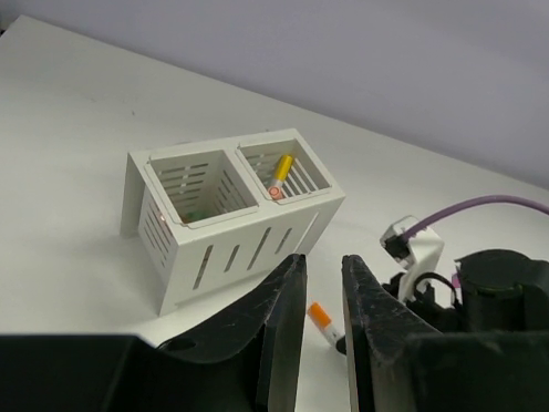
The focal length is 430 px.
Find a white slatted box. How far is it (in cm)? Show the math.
Location: (242, 241)
Edge pixels: (139, 236), (321, 163)
Size in pixels = √((321 - 139)² + (236 - 163)²) = 196 px
Physical size ≈ 20.3 cm
Depth = focal length · physical size / size in pixels = 430 · 20.3 / 196 = 44.5 cm
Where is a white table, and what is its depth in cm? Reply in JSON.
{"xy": [72, 110], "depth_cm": 54.3}
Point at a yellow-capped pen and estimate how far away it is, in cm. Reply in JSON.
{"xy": [280, 171], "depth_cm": 49.5}
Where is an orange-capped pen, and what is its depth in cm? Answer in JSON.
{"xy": [322, 322], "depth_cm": 50.2}
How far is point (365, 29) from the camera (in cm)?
67.8
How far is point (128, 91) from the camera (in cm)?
60.8
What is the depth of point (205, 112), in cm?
64.8
